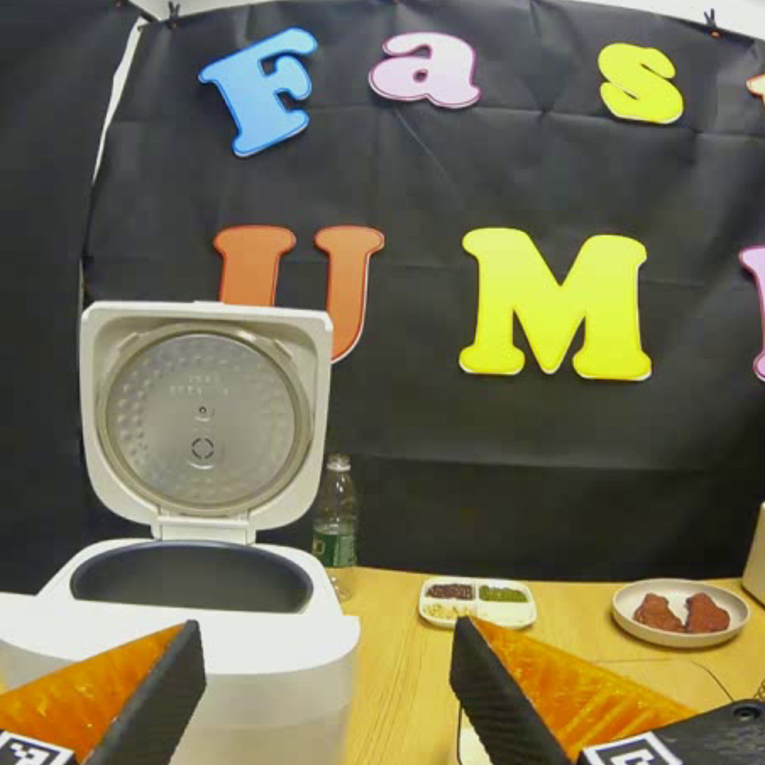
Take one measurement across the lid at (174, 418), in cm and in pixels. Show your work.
Physical size ≈ 22.5 cm
Opposite edges: (83, 414), (324, 426)
Size in the image = sqrt((324 - 83)^2 + (426 - 414)^2) = 241 px
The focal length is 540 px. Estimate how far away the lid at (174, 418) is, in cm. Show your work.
Distance from the camera = focal length * physical size / size in the image = 540 * 22.5 / 241 = 50.4 cm
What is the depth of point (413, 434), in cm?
87.3
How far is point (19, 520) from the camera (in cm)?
80.1
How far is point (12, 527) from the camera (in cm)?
78.9
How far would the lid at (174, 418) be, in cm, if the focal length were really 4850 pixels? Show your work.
Distance from the camera = focal length * physical size / size in the image = 4850 * 22.5 / 241 = 452.8 cm
